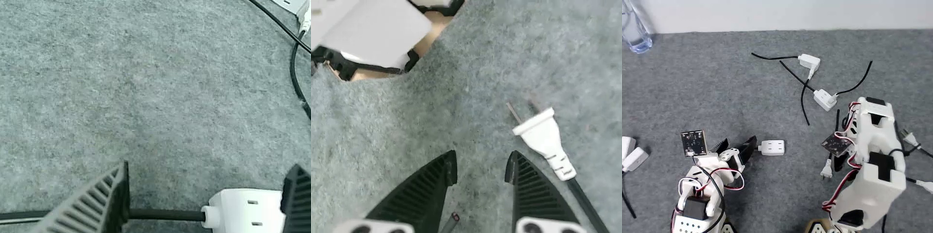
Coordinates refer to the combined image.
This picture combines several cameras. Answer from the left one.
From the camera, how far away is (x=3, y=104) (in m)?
0.195

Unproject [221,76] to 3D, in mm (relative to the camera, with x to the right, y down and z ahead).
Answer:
(51, -32, 261)

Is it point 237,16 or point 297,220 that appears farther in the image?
point 237,16

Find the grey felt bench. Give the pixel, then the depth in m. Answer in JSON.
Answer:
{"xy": [39, 46], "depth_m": 0.224}

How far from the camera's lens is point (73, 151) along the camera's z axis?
19.2 cm

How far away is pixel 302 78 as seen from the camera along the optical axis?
0.953 feet

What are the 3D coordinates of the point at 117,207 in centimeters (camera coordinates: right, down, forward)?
(-1.1, 2.8, 10.2)

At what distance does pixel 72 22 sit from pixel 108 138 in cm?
9.7

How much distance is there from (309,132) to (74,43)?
0.612 ft

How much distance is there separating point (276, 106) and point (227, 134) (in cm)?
5.9

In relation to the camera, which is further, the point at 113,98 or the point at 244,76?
the point at 244,76

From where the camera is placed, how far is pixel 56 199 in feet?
0.575

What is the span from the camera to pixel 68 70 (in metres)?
0.221

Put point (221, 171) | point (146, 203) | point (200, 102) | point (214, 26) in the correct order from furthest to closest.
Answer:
1. point (214, 26)
2. point (200, 102)
3. point (221, 171)
4. point (146, 203)

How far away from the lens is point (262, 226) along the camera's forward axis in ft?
0.594

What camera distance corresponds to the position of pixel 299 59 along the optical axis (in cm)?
30.4

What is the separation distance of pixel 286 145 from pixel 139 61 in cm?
12.4

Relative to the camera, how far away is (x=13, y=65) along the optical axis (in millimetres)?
210
